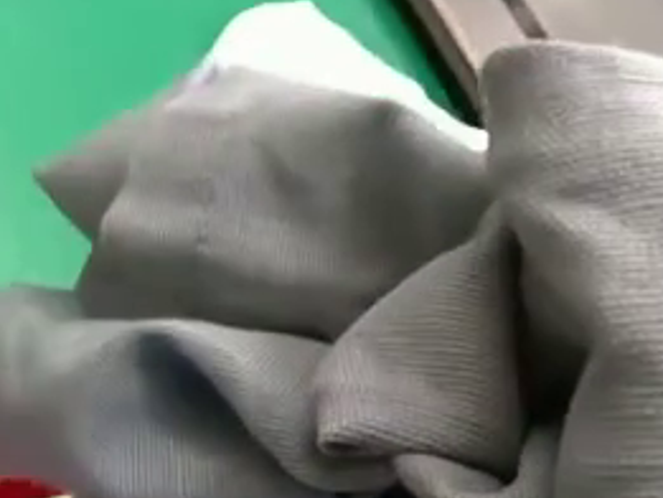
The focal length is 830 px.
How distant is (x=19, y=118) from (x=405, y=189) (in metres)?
0.324

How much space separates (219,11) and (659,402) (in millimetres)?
448

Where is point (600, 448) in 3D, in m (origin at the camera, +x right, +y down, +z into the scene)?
(0.024, 0.018, 0.071)

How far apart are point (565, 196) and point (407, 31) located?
492 millimetres

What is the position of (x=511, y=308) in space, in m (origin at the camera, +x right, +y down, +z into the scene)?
(0.020, 0.007, 0.089)

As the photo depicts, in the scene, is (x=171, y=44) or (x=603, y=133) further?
(x=171, y=44)

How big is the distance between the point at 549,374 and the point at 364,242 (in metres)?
0.035

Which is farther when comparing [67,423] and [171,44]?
[171,44]

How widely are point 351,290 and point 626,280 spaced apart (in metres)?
0.044

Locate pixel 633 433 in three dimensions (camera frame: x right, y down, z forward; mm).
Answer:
(27, 16, 69)

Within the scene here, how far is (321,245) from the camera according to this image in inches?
4.50

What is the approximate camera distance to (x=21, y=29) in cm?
41.5

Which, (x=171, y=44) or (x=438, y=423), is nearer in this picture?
(x=438, y=423)

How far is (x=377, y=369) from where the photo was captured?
0.292 ft

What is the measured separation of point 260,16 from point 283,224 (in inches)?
15.14

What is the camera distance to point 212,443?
0.104 meters

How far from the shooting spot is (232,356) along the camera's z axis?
0.329 feet

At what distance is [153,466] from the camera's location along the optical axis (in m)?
0.104

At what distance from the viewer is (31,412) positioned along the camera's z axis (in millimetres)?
111

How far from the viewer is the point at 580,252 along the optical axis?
0.079 meters

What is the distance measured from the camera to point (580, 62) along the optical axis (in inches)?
3.60
